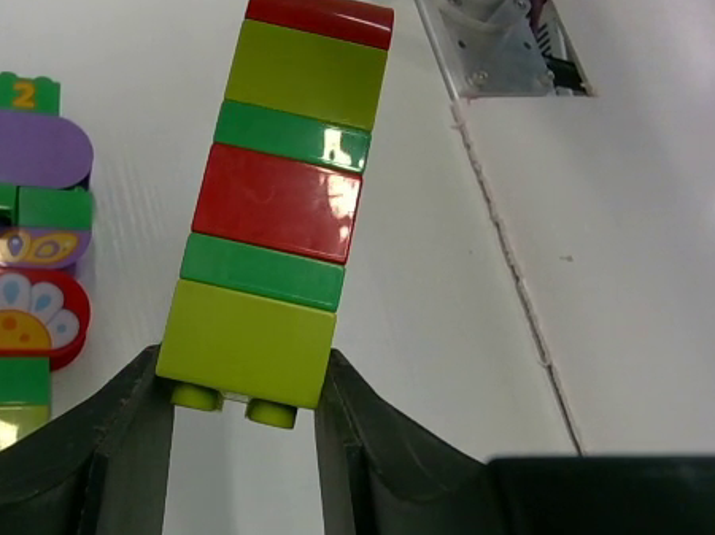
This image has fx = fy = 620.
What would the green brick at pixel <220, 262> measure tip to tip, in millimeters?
31

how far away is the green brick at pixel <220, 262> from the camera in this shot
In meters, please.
0.122

